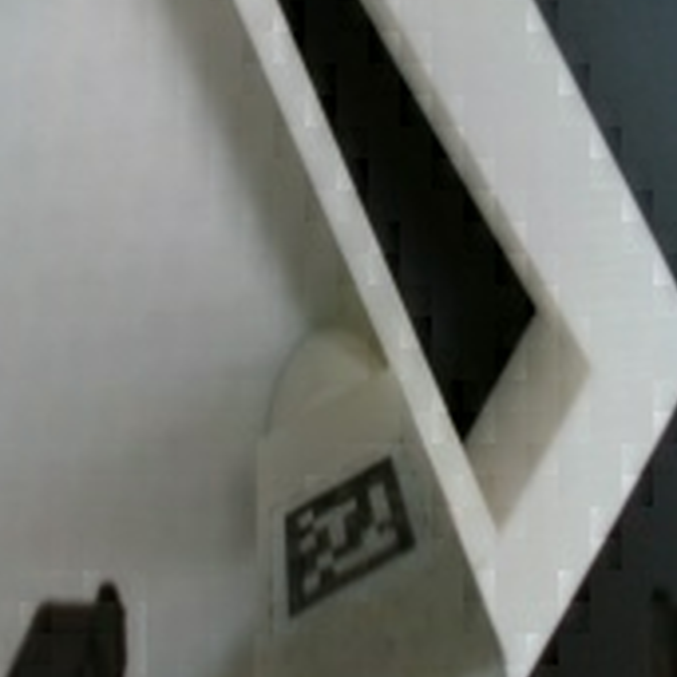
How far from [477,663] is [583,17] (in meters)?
0.11

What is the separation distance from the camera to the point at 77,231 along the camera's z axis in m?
0.14

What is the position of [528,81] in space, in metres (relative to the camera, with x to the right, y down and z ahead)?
(0.037, -0.028, 0.122)

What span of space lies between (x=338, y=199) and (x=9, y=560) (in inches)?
3.64

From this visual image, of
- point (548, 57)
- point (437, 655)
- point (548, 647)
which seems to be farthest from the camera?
point (548, 647)

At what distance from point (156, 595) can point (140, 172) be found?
5.9 centimetres

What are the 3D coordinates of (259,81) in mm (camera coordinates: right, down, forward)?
(-18, -33, 141)

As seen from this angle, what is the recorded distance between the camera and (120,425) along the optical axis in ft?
0.49

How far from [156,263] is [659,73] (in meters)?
0.13

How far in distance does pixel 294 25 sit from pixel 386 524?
0.07 m

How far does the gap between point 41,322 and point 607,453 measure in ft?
0.42

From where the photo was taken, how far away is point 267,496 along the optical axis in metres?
0.11

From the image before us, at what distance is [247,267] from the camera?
0.15m

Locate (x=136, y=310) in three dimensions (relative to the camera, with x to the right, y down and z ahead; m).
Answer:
(-0.047, -0.004, 0.146)

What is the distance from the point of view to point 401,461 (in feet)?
0.34

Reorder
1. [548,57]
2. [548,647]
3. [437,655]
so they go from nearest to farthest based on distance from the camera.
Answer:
[437,655] → [548,57] → [548,647]

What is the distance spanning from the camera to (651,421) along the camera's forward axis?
0.14 meters

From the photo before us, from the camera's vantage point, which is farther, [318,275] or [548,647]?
[548,647]

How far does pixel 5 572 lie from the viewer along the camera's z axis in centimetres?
15.2

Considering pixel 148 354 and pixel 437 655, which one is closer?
pixel 437 655

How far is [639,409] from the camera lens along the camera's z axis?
0.14m

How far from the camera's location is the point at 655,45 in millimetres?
155

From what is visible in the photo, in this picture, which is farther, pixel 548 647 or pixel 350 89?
pixel 548 647
